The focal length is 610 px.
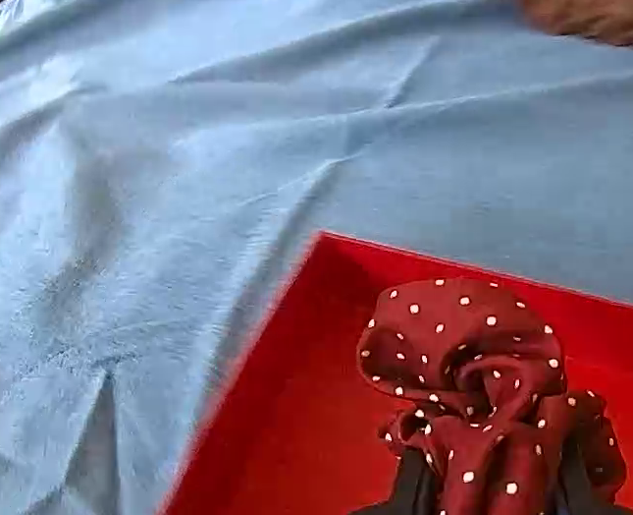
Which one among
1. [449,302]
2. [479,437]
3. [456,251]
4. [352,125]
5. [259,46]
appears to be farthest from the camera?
[259,46]

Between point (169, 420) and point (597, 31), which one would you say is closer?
point (169, 420)

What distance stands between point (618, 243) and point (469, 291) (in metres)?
0.17

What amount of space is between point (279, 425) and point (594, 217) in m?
0.17

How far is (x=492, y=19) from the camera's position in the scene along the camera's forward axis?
1.326 feet

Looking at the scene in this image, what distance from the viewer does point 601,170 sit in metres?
0.28

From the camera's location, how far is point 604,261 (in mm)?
244

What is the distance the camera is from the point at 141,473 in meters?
0.20

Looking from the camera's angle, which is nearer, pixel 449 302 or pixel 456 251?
pixel 449 302

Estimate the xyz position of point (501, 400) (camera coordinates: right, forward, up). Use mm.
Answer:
(33, 104, -26)

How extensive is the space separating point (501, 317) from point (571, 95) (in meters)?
0.27

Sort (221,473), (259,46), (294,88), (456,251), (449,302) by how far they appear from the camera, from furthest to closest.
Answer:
(259,46), (294,88), (456,251), (221,473), (449,302)

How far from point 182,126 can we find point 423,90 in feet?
0.47

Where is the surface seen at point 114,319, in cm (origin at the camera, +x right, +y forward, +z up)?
(-8.9, 25.0, -2.5)

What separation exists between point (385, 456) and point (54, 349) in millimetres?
150

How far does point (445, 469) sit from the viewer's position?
0.10 metres

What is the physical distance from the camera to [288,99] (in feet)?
1.14

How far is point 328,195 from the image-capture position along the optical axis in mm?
289

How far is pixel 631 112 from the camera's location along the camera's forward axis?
0.32 metres

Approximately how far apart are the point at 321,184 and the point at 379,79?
10.3 centimetres

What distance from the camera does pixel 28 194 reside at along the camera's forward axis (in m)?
0.31

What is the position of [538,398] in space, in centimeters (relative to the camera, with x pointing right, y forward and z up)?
(4.0, 10.2, -2.6)

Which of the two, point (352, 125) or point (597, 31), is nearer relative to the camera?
point (352, 125)
